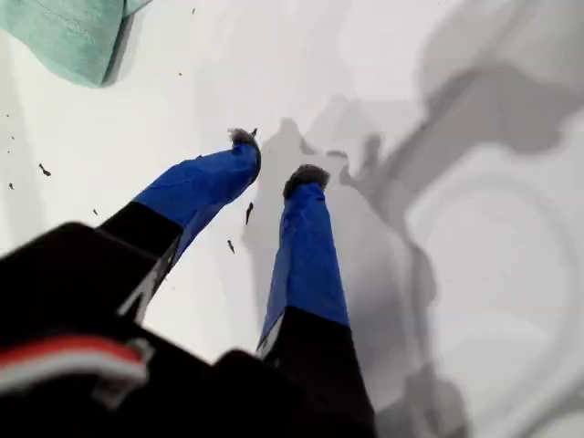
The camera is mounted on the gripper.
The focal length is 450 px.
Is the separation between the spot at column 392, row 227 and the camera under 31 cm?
Yes
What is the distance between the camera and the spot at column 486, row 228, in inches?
5.9 in
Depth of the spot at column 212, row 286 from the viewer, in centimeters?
21.6 cm
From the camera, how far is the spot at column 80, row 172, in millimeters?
250 mm
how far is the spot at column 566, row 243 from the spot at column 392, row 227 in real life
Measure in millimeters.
54 mm
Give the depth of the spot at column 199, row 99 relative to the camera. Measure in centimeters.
19.6 cm
